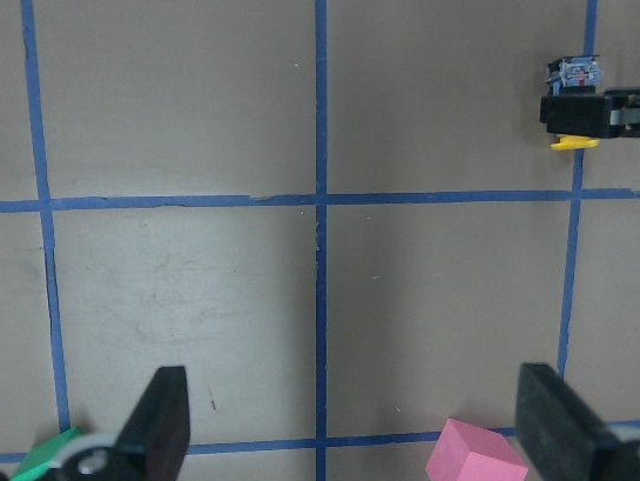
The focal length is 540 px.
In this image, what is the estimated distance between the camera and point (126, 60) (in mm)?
451

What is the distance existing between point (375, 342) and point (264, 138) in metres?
0.21

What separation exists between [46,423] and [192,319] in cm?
16.5

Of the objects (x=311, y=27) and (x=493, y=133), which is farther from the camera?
(x=493, y=133)

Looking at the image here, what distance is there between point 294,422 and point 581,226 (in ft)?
1.08

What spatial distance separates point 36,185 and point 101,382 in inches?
7.26

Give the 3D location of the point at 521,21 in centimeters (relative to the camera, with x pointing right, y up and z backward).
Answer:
(17.6, 19.1, -48.2)

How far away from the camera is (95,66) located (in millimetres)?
450

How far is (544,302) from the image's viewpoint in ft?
1.72

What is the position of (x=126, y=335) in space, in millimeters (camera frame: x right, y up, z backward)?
(-175, -86, -486)

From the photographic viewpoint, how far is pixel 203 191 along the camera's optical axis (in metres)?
0.47

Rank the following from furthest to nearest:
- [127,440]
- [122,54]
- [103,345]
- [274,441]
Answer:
[274,441], [103,345], [122,54], [127,440]

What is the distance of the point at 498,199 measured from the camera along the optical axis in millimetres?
503

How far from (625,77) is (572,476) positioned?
19.33 inches

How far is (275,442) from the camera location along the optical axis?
1.695 ft

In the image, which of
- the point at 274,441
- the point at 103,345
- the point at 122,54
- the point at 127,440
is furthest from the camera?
the point at 274,441

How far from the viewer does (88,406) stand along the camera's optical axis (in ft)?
1.61

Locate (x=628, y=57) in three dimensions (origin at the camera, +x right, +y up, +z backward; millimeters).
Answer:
(278, 165, -497)

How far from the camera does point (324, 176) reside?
483 millimetres

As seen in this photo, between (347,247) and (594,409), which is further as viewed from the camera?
(594,409)

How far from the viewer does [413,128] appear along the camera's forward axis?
485mm

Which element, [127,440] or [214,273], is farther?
[214,273]

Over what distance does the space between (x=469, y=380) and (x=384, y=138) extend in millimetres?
245
